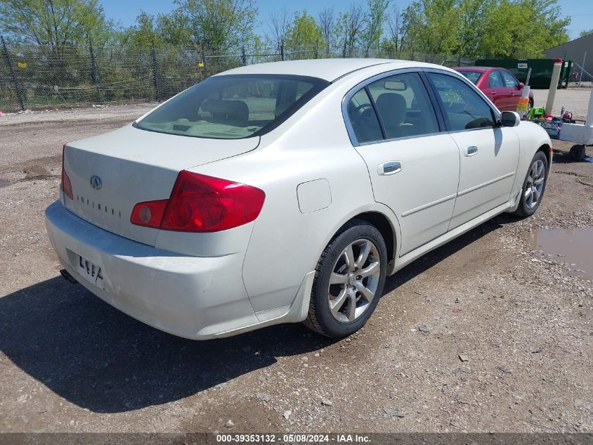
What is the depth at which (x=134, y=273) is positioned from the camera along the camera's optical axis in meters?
2.28

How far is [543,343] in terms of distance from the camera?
291 cm

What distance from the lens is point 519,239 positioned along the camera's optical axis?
4612 mm

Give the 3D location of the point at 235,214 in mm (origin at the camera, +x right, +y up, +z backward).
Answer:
(-288, 40, -2199)

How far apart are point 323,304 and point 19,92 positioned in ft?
62.1

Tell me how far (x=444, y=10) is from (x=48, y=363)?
184ft

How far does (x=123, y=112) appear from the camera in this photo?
1738cm

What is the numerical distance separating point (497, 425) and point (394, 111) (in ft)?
6.66

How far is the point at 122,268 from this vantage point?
2.32 metres

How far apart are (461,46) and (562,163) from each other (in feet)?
162

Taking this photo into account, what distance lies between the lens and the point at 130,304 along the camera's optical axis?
2.40 metres

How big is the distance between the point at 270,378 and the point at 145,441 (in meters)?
0.74

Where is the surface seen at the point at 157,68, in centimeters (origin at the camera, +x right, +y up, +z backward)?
(-623, 687, -2077)

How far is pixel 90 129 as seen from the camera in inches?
501

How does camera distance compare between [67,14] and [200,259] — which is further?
[67,14]

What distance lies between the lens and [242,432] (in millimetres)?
2238

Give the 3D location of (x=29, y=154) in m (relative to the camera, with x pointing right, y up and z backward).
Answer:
(-5.03, 1.28, -8.77)

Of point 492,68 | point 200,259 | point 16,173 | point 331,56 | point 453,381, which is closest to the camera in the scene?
point 200,259

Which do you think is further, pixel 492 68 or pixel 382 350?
pixel 492 68

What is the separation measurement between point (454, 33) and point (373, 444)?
54437 mm

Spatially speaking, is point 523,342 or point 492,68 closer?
point 523,342

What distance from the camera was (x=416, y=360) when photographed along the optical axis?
2765 millimetres

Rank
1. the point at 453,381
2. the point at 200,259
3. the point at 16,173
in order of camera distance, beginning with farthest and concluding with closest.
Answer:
the point at 16,173 > the point at 453,381 > the point at 200,259
